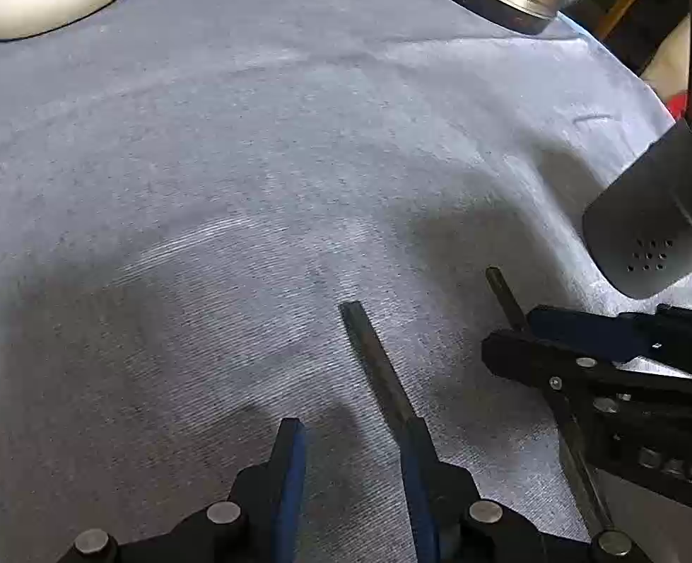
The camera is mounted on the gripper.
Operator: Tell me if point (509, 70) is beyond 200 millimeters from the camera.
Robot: yes
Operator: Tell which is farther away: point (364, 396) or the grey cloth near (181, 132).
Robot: the grey cloth near (181, 132)
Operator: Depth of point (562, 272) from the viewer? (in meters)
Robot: 0.223 meters
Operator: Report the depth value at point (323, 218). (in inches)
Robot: 7.6 inches
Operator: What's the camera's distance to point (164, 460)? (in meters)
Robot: 0.130 meters
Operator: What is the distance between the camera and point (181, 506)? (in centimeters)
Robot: 12.3 centimeters
